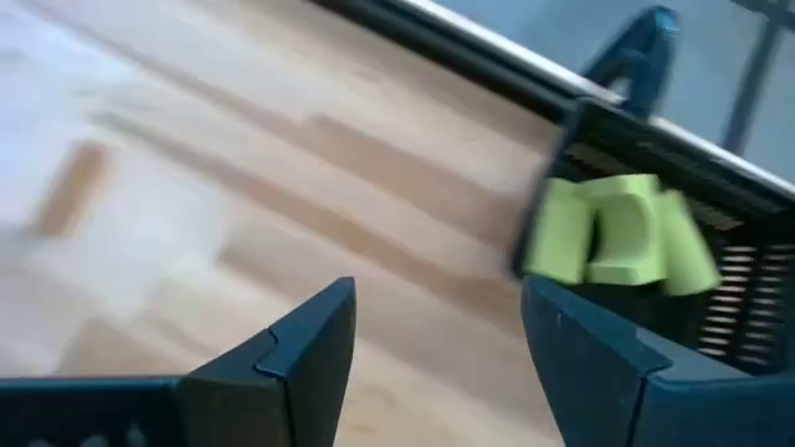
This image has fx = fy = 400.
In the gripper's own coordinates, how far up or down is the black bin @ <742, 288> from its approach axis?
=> 7.0 centimeters down
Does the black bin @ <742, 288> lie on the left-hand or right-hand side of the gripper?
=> right
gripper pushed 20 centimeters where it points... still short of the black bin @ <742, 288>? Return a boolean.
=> false
